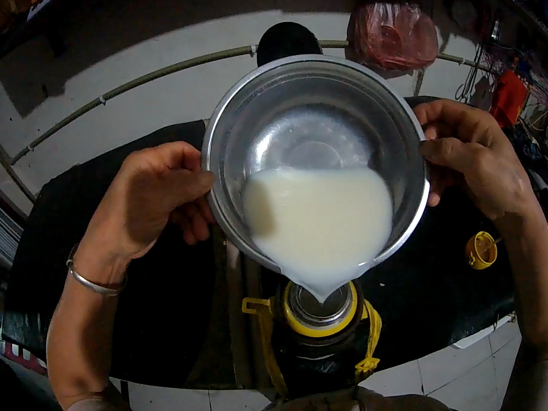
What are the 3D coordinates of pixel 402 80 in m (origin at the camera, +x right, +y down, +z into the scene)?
(0.512, -0.511, 0.758)

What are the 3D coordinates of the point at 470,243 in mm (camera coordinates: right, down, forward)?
(360, 61, 321)

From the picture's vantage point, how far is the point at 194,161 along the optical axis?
183mm

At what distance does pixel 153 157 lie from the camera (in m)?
0.157

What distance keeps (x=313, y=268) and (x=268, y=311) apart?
89mm

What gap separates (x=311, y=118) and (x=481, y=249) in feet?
1.295

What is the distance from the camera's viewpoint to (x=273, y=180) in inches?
8.97

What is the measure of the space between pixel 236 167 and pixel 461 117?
0.201 meters

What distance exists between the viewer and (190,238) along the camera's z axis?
0.181 meters

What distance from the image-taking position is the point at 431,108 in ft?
0.497

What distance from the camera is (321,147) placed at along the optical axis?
9.09 inches

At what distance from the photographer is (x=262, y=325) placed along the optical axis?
0.226 meters

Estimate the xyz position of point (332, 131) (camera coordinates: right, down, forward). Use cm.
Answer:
(5.9, -7.6, 23.0)

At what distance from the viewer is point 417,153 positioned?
170 mm

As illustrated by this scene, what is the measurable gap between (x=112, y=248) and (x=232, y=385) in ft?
0.966

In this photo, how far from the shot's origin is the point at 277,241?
7.58 inches

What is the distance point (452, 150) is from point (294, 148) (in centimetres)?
14.8
